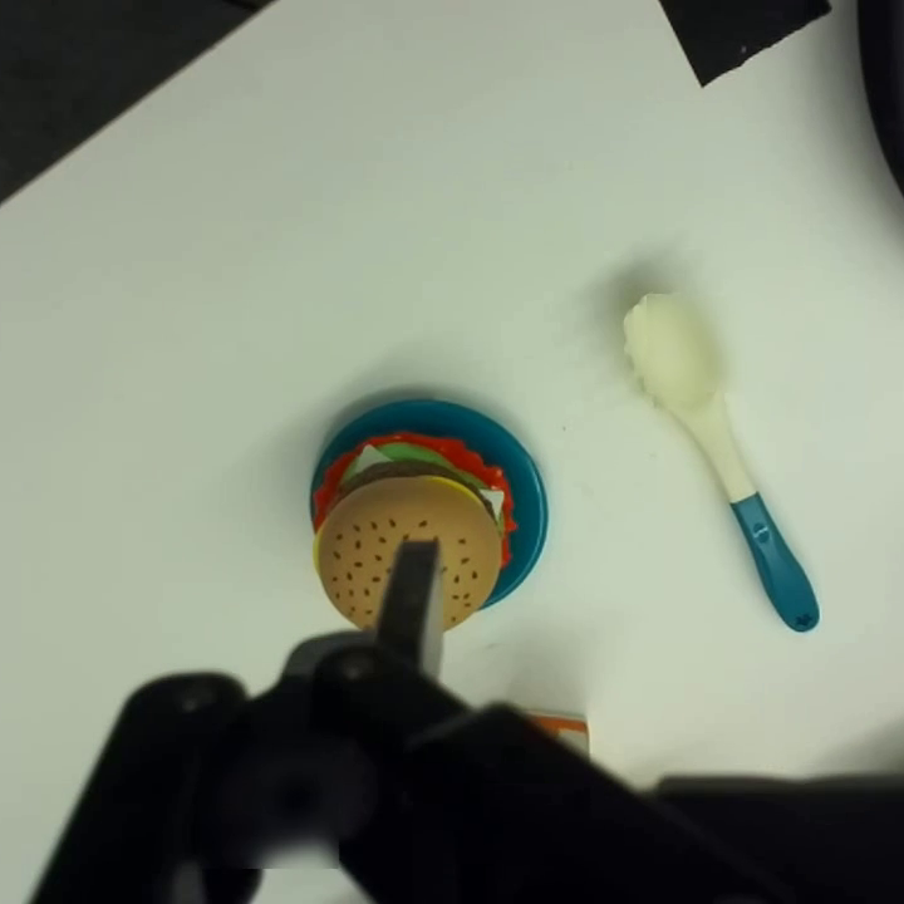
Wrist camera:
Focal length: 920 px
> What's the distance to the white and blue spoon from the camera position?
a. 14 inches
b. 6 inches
a.
